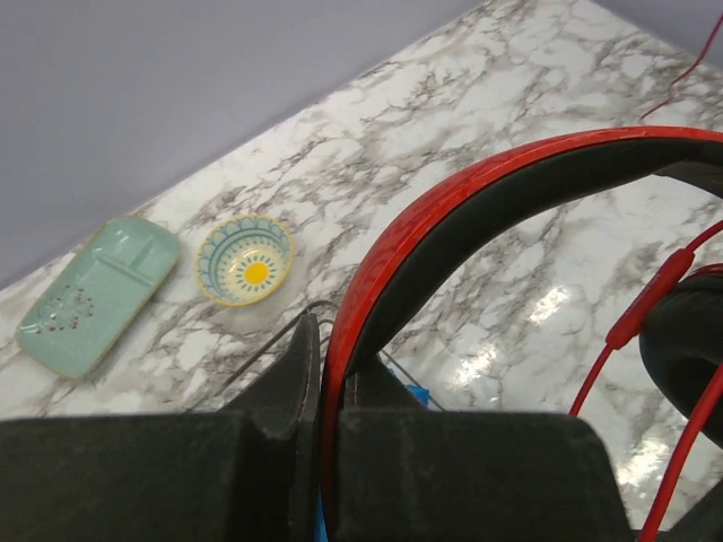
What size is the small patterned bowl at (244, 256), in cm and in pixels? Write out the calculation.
Actual span ≈ 11.7 cm
Edge pixels: (196, 260), (292, 260)
Apparent span = 292 − 196 = 96 px
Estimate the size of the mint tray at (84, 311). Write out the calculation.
Actual span ≈ 21.9 cm
Edge pixels: (42, 363), (153, 223)
Apparent span = √((153 − 42)² + (363 − 223)²) = 179 px
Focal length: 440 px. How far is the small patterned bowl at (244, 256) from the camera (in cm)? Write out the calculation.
Depth = focal length × actual span ÷ apparent span = 440 × 11.7 ÷ 96 = 53.6 cm
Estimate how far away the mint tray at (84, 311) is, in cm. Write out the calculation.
Depth = focal length × actual span ÷ apparent span = 440 × 21.9 ÷ 179 = 53.8 cm
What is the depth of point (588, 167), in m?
0.102
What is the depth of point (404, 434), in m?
0.034
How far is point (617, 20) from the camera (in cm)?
72.6
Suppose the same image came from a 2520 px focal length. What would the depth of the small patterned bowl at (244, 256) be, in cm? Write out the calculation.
Depth = focal length × actual span ÷ apparent span = 2520 × 11.7 ÷ 96 = 307.1 cm
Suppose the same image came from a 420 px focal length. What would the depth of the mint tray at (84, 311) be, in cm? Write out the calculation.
Depth = focal length × actual span ÷ apparent span = 420 × 21.9 ÷ 179 = 51.4 cm
